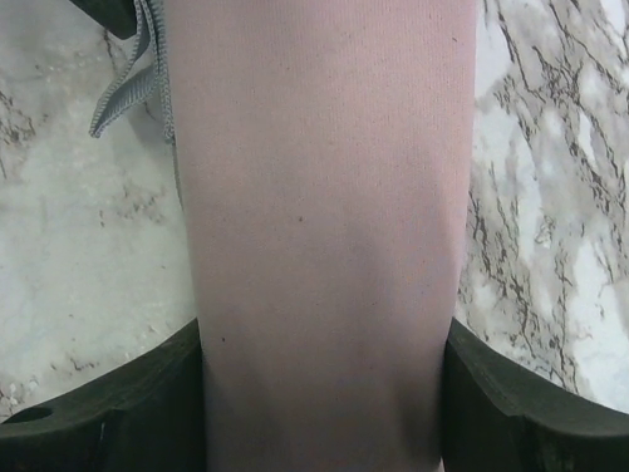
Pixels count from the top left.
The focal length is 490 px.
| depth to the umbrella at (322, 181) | 10.1 centimeters |
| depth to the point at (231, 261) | 10.5 centimeters |
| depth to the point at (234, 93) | 10.1 centimeters |
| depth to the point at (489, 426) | 8.5 centimeters |
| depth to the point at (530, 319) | 17.9 centimeters |
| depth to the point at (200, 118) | 10.3 centimeters |
